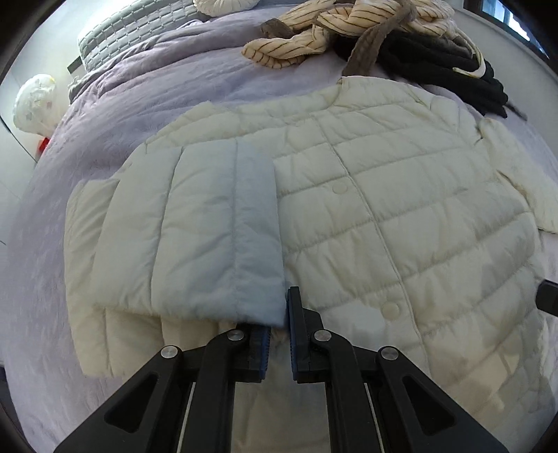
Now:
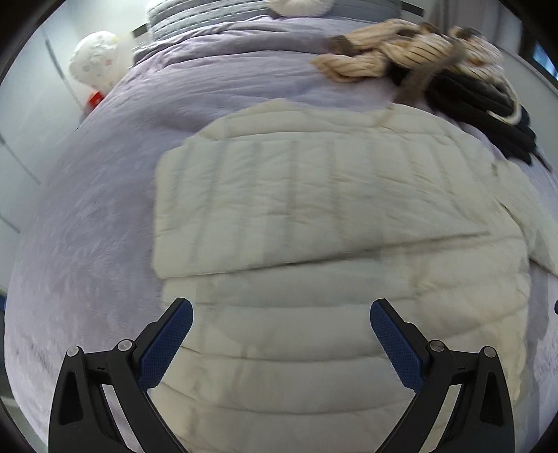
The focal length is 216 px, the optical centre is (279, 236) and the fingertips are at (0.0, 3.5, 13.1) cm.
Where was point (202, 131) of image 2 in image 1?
[123, 165]
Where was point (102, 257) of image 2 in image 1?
[63, 337]
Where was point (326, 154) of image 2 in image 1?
[265, 158]
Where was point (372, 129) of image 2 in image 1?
[324, 111]
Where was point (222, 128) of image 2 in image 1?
[140, 157]
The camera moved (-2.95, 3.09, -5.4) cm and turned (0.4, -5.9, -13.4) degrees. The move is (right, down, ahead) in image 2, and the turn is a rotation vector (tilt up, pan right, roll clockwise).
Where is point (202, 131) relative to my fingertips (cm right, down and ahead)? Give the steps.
Match in image 1: (123, 165)
Lens distortion: too large to triangulate
Depth by eye ~ 26.2 cm
Right of the camera ~ -10.7 cm
Down from the camera ~ -14.7 cm
From the fingertips = (right, down, depth) - fingertips = (-10.7, -14.7, 26.2) - (0.0, 3.5, 13.1) = (-10.7, -18.2, 13.1) cm
Between the fingers? no
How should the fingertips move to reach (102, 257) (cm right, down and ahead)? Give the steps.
Match in image 1: (63, 337)
Lens distortion: too large to triangulate
Depth by eye ~ 21.4 cm
Right of the camera ~ -23.6 cm
Down from the camera ~ 2.8 cm
From the fingertips = (right, down, depth) - fingertips = (-23.6, 2.8, 21.4) - (0.0, 3.5, 13.1) = (-23.6, -0.7, 8.3) cm
Between the fingers? no
